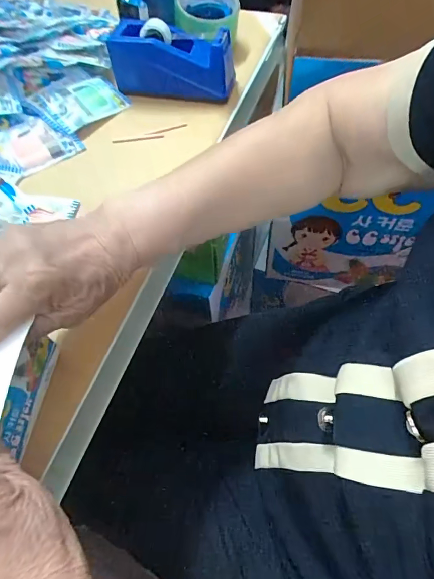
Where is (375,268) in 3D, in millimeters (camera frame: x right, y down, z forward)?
(306, -41, 713)

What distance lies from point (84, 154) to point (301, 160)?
0.898 ft

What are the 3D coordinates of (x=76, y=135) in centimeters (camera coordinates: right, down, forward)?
(-17.0, -18.6, 44.6)

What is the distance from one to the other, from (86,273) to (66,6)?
63.0 cm

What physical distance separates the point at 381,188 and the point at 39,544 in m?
0.346

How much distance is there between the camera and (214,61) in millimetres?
439

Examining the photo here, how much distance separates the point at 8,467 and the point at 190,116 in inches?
16.37

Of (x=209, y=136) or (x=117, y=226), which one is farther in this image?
(x=209, y=136)

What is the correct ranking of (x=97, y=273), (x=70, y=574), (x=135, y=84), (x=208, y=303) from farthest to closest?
(x=208, y=303) → (x=135, y=84) → (x=97, y=273) → (x=70, y=574)

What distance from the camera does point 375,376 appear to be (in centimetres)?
26.0

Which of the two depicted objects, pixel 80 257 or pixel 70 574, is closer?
pixel 70 574

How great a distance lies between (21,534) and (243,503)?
249 millimetres

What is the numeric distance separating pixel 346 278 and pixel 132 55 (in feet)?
1.786

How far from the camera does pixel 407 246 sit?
25.61 inches

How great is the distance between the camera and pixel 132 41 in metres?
0.444

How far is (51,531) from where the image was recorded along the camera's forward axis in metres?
0.189

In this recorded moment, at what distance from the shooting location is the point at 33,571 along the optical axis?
175 millimetres

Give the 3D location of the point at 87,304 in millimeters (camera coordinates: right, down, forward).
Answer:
(-89, 10, 253)

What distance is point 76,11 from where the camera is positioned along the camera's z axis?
24.09 inches

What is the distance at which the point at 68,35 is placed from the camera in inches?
20.83

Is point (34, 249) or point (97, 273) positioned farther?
point (97, 273)

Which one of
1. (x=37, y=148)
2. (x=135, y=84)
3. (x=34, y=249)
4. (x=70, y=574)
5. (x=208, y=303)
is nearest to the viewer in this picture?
(x=70, y=574)

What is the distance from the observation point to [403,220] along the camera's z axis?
602 millimetres
